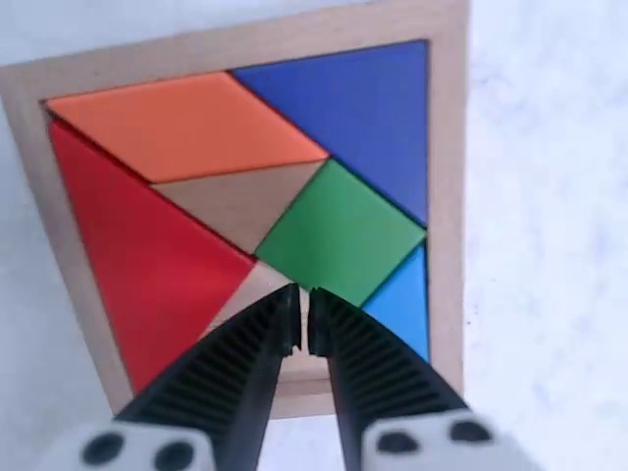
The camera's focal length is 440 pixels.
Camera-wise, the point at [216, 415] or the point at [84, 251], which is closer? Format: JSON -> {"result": "point at [216, 415]"}
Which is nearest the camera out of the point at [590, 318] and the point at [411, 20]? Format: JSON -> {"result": "point at [411, 20]"}
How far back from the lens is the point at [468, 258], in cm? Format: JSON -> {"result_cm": 13.6}
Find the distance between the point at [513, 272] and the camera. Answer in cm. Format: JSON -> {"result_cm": 13.7}
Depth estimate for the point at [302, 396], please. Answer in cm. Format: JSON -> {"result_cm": 15.3}
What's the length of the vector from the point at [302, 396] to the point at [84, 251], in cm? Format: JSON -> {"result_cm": 8.4}
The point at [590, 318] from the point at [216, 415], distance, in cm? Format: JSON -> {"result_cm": 12.1}
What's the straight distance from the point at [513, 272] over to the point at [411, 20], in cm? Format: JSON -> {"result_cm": 8.0}
